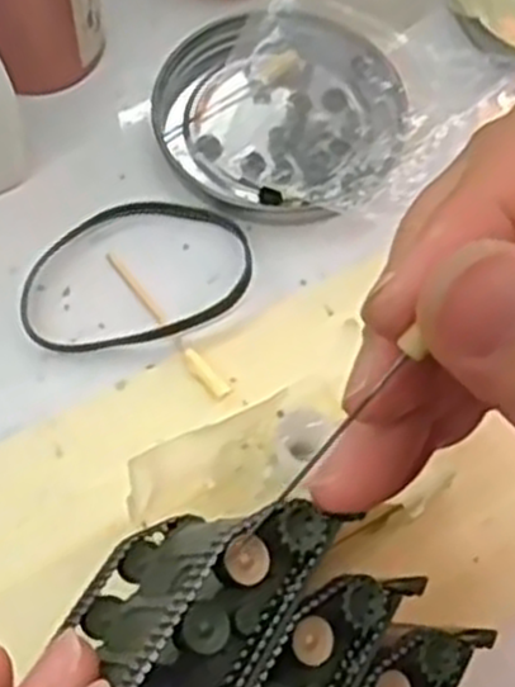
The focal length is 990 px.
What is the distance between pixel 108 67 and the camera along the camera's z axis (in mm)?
337

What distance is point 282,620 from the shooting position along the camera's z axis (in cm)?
15.5

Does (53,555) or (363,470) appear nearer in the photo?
(363,470)

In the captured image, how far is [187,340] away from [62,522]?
0.064 m

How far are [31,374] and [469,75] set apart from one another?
171mm

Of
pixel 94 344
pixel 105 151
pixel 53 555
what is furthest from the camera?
pixel 105 151

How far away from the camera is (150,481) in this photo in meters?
0.225

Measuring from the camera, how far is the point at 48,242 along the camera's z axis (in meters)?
0.305

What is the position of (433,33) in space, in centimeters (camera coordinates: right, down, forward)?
(5.9, -10.4, 34.1)

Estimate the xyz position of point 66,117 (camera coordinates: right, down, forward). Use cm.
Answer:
(-6.2, -7.3, 32.7)

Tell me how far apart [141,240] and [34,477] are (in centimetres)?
8.1

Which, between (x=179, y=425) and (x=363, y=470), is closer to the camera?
(x=363, y=470)

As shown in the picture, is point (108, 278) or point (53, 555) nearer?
point (53, 555)

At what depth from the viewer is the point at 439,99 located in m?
0.322

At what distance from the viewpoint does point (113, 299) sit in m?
0.296

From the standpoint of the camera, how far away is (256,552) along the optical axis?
156mm

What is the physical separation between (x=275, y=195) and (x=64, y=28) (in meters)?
0.084

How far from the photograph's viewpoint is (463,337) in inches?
5.21

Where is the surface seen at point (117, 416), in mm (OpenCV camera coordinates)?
(-40, 21, 278)

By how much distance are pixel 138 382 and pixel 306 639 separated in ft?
0.452

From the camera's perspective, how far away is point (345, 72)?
33.6 cm

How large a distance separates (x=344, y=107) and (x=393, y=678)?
8.44 inches

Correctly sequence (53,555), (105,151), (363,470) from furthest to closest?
1. (105,151)
2. (53,555)
3. (363,470)
